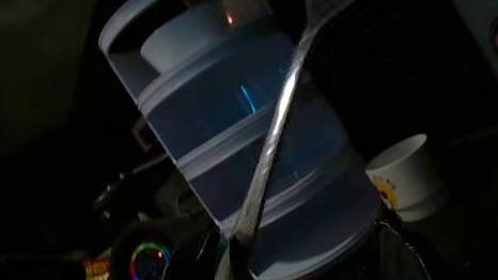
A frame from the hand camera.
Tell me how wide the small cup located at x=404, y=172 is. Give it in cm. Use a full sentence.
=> To fit around the small cup located at x=404, y=172, the fingers should spread 7.1cm.
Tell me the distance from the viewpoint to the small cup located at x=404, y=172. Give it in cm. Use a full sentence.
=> The small cup located at x=404, y=172 sits 49.3cm from the camera.
